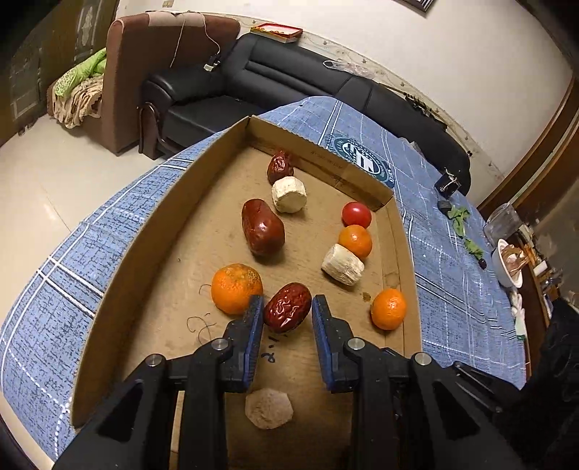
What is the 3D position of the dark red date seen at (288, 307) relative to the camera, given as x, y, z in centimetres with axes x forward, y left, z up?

(11.0, 0.0, -3.3)

